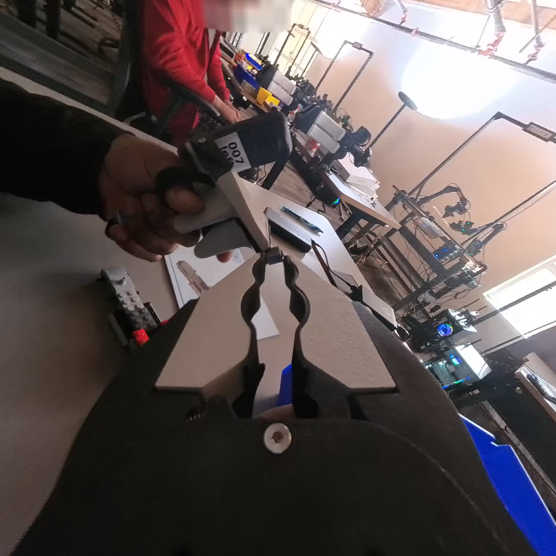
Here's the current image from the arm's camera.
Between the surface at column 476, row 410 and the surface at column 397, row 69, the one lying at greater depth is the surface at column 397, row 69.
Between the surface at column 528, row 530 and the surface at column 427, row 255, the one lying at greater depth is the surface at column 427, row 255.
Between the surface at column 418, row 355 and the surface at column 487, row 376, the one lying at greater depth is the surface at column 418, row 355.
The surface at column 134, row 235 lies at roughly 0.20 m from the camera.
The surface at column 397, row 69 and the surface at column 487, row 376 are 5.02 m apart.
